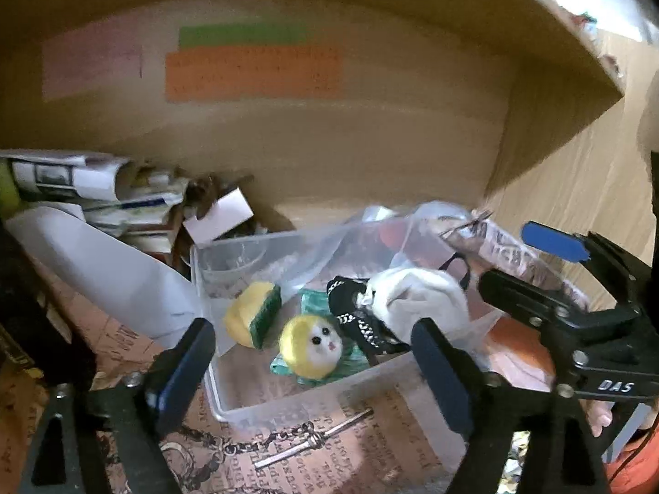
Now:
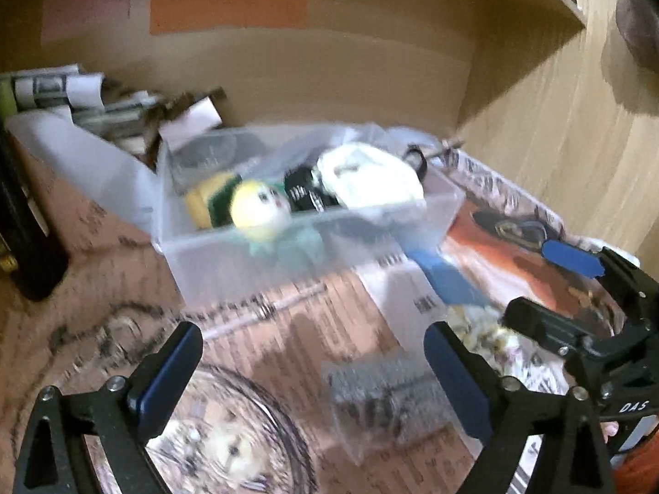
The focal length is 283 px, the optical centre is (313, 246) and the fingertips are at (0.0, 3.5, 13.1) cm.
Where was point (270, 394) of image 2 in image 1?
out of view
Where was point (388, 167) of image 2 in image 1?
[438, 291]
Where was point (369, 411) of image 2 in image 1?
out of view
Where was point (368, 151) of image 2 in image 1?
[419, 274]
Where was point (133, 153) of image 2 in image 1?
[158, 254]
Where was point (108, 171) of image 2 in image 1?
[133, 279]
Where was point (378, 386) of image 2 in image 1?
out of view
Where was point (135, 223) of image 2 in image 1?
[167, 331]
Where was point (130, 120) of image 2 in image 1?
[152, 224]
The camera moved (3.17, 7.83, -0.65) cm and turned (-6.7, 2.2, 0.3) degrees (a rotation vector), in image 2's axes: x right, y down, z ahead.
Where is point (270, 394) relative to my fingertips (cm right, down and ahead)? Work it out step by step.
In image 1: out of view, so can't triangulate
Depth by eye: about 15.7 cm
Right of the camera: about -2.7 cm
Down from the camera: about 9.2 cm
Offset = (right, down, depth) - fingertips = (-2.7, 9.2, 15.7) - (0.0, 3.5, 13.1) = (-2.7, 5.7, 2.6) cm
Would the fingertips close on that exact spot? no
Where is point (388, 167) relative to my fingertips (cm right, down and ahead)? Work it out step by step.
In image 1: (438, 291)
Lens distortion: too large to triangulate
Depth by eye: about 23.2 cm
Right of the camera: about 6.5 cm
Down from the camera: about -6.8 cm
Offset = (right, down, depth) - fingertips = (6.5, -6.8, 23.2) - (0.0, 3.5, 13.1) = (6.5, -10.3, 10.1) cm
Would the fingertips close on that exact spot? no
